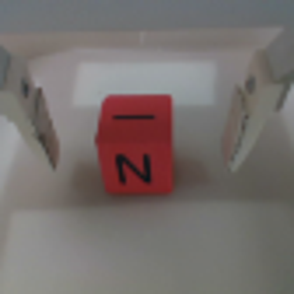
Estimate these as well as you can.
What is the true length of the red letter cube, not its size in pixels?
4.6 cm
